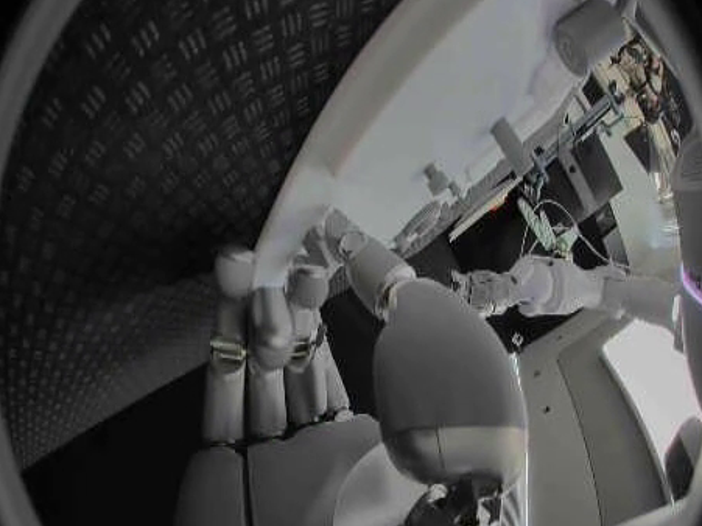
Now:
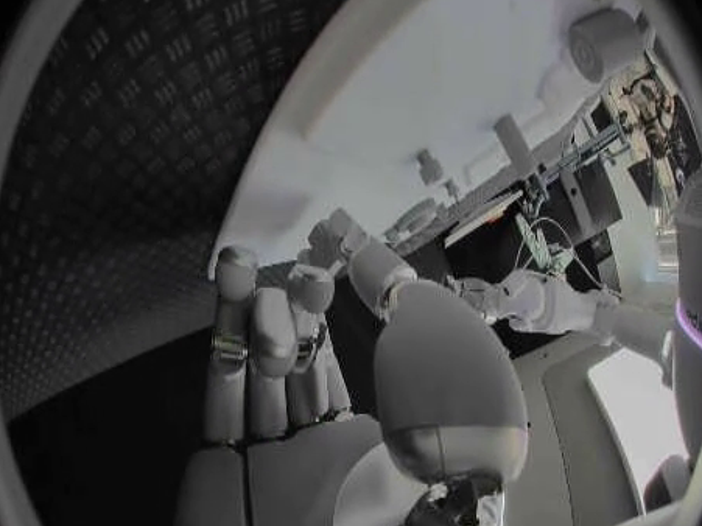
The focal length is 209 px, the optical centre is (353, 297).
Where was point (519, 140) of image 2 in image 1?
[513, 139]
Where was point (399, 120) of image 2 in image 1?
[409, 145]
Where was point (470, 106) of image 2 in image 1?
[468, 119]
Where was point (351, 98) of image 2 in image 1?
[371, 136]
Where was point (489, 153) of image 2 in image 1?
[487, 152]
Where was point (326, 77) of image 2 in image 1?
[348, 119]
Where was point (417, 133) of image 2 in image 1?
[424, 151]
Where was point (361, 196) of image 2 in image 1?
[374, 211]
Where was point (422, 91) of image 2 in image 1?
[428, 118]
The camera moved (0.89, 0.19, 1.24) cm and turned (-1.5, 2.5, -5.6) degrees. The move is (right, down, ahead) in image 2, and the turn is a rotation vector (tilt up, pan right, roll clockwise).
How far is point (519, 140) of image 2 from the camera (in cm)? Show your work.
In image 1: (513, 139)
Lens distortion: too large to triangulate
Estimated depth: about 10.0 cm
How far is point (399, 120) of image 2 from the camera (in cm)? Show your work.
In image 1: (409, 145)
Lens distortion: too large to triangulate
Estimated depth: about 7.4 cm
